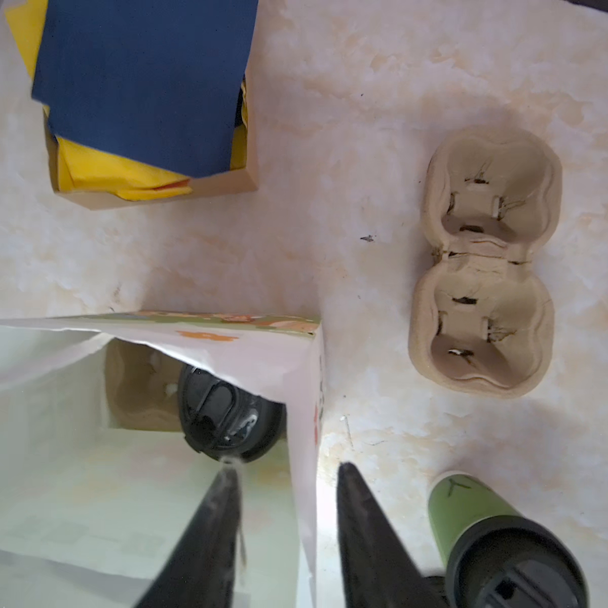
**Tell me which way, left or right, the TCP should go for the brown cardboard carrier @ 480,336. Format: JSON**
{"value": "right"}

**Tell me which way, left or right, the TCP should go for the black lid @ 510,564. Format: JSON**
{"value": "right"}

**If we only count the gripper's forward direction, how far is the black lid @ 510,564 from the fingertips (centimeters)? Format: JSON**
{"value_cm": 6}

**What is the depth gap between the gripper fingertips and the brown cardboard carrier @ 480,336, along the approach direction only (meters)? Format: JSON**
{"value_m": 0.20}

